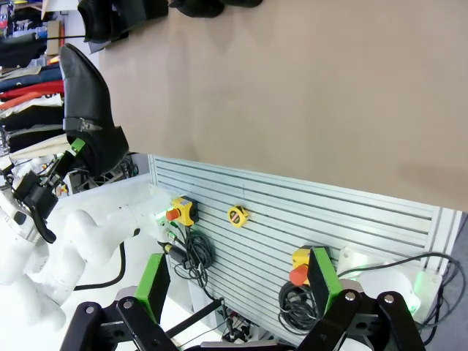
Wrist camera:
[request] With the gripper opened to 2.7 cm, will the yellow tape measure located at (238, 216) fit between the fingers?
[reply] no
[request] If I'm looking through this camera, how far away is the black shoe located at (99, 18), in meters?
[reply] 0.517
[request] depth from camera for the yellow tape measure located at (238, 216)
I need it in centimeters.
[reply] 73.9
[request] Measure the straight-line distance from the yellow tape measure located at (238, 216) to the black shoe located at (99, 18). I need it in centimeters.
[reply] 65.1
